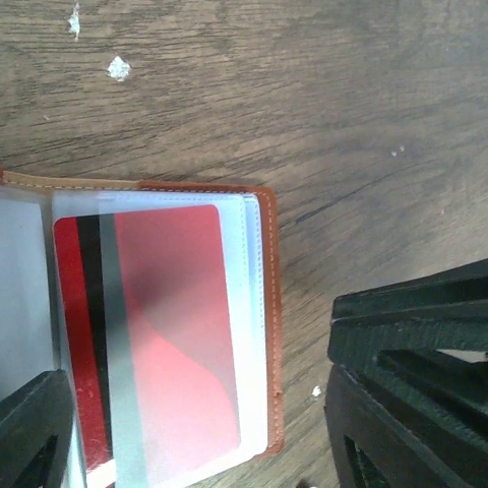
with the gripper stationary, does the red credit card need to move left to line up with it? Write 1 for yes and 0 for no.

0

Will moving the gripper forward by 2 centimeters undershoot the red credit card at the fingertips? Write 1 for yes and 0 for no.

1

